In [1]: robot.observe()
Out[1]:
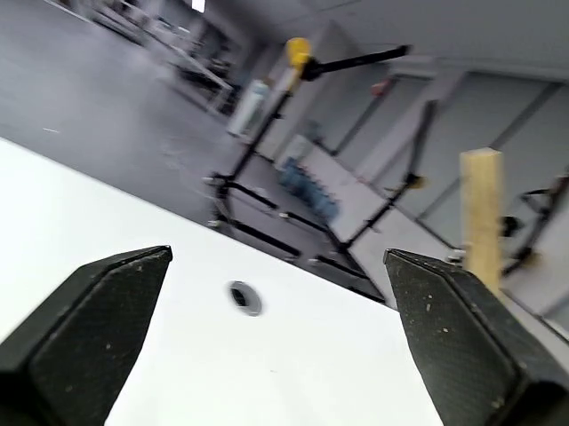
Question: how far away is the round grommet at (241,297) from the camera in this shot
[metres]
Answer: 0.351 meters

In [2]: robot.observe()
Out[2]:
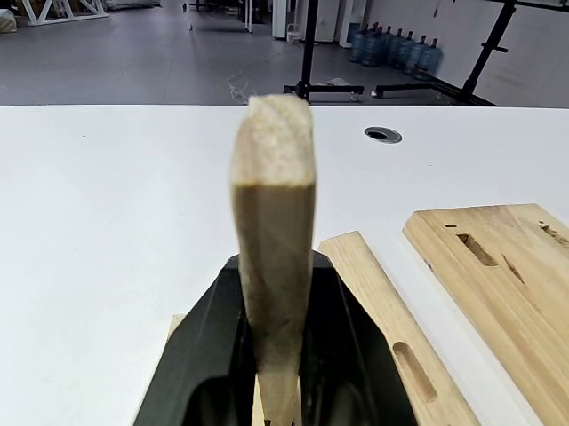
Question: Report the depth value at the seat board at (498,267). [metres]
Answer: 0.202 meters

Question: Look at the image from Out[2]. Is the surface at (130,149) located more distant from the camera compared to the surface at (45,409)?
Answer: yes

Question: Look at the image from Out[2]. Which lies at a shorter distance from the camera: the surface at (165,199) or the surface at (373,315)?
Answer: the surface at (373,315)

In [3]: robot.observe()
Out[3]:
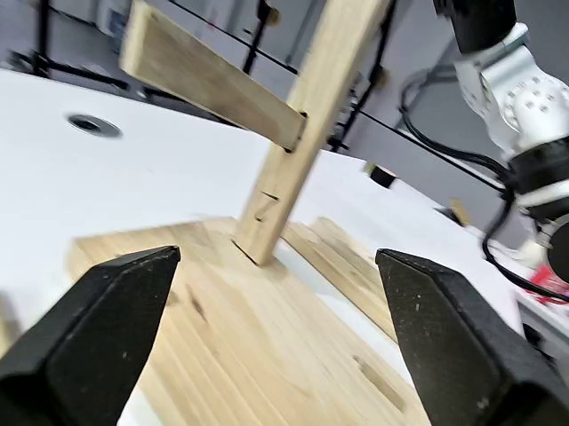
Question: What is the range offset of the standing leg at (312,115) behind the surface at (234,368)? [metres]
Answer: 0.046 meters

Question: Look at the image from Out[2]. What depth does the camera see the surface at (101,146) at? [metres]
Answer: 0.348 meters

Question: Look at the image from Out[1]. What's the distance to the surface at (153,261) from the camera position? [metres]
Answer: 0.086 meters

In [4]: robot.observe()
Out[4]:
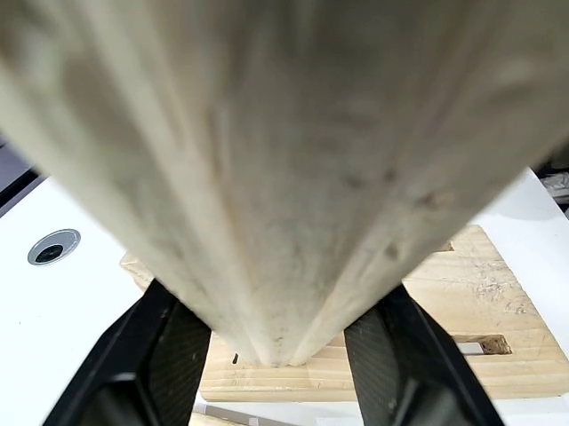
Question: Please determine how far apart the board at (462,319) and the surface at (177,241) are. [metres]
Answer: 0.208 meters

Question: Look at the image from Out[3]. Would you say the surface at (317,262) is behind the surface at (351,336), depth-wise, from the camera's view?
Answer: yes

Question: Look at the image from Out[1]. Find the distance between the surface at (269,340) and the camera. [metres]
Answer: 0.321 meters

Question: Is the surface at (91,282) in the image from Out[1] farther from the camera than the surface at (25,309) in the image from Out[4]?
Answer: no

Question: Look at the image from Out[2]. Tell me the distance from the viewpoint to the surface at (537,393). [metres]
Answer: 0.150 meters

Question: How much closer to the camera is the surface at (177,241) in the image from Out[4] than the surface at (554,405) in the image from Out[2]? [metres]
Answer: 0.086 meters

